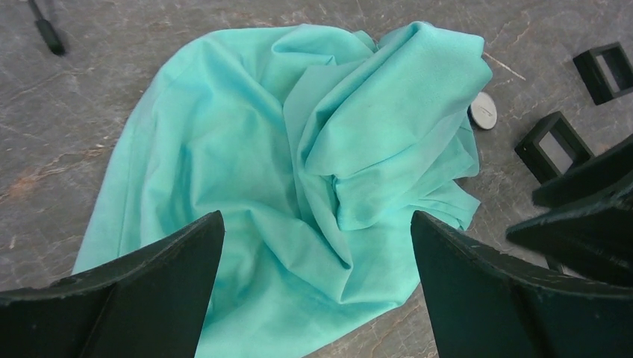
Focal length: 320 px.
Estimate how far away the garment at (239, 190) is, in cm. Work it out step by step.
Real size: about 27.8 cm
Opposite edges: (101, 190), (460, 190)
Size in pixels = 460 - 101 = 359 px
Depth = focal length * real size / size in pixels = 320 * 27.8 / 359 = 24.8 cm
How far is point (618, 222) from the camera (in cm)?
17.2
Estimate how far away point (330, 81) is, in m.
0.245
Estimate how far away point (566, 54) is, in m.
0.416
